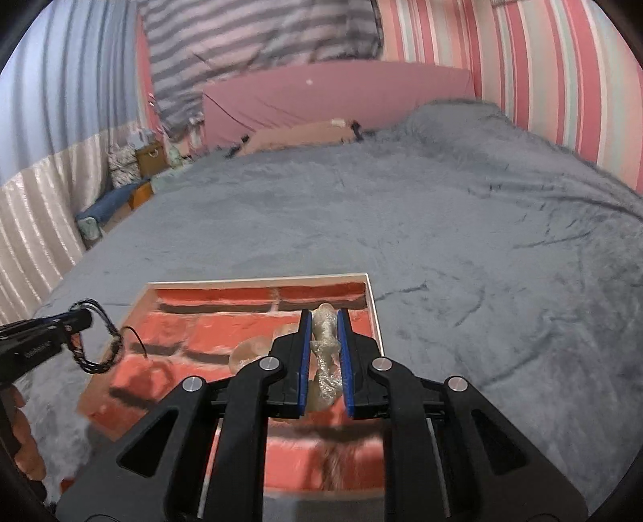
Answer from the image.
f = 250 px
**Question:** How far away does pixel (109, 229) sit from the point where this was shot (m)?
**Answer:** 1.24 m

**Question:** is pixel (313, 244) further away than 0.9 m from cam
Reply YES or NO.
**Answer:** NO

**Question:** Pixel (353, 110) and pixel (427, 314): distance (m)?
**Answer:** 1.56 m

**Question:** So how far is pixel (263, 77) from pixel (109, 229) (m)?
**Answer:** 1.49 m

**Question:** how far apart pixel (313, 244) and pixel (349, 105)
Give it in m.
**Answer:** 1.41 m

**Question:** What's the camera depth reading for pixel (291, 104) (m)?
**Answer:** 1.44 m

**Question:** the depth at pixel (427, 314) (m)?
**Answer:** 0.27 m

